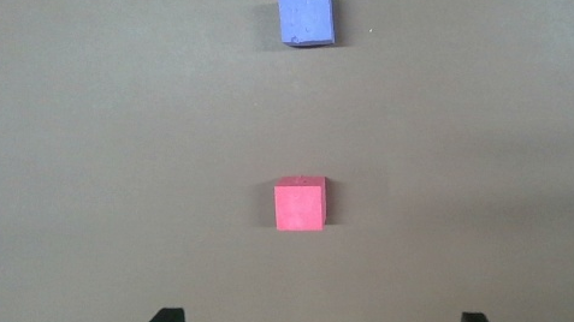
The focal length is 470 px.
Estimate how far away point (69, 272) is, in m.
0.69
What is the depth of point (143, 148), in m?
0.65
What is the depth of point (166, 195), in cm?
66.3
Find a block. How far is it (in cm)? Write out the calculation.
Position in the image: (305, 10)
Endpoints: (281, 20), (332, 16)
Size in the image = sqrt((332 - 281)**2 + (20 - 16)**2) = 51 px
True size ~ 6.3 cm
Distance from the camera = focal length * true size / size in the image = 470 * 6.3 / 51 = 58.1 cm
